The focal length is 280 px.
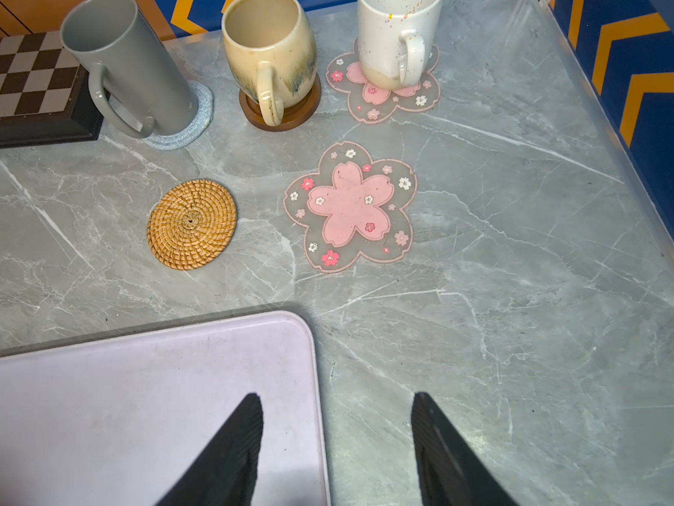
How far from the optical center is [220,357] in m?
0.290

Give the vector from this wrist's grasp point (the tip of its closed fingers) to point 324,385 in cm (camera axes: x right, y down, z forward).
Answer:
(-1.3, 7.0, 18.0)

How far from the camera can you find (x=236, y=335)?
0.294 metres

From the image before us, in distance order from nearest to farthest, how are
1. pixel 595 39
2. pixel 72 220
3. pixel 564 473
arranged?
pixel 564 473 < pixel 72 220 < pixel 595 39

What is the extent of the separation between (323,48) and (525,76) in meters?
0.271

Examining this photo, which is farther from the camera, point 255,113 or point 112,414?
point 255,113

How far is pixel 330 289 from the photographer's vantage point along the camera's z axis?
0.302 metres

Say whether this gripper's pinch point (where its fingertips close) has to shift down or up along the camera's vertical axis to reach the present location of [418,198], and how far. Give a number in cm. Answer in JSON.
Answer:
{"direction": "up", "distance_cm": 10.7}

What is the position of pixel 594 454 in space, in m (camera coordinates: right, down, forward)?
(0.217, 0.158, 0.242)

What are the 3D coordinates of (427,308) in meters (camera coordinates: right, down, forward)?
(0.091, 0.052, 0.288)

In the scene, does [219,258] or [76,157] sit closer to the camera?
[219,258]

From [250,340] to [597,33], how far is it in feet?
1.902

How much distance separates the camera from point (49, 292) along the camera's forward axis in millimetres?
331

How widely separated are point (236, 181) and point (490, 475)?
35.3cm

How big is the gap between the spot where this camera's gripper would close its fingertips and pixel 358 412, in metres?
0.194

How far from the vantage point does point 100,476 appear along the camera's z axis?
0.882 ft

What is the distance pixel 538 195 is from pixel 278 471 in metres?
0.368

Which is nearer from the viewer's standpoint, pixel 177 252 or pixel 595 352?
pixel 595 352

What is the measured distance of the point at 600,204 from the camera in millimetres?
302

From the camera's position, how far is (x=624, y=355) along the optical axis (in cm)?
26.0

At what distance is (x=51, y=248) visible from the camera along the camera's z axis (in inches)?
13.67

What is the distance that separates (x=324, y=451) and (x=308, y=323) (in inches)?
4.16

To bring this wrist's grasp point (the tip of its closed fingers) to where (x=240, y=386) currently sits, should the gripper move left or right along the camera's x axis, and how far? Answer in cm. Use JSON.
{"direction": "left", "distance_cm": 9.5}

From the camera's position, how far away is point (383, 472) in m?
0.252

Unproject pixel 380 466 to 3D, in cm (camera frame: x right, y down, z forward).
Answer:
(3.8, 17.5, 25.4)

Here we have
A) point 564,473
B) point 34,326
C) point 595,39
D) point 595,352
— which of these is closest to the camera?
point 564,473

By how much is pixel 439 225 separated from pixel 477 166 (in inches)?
3.34
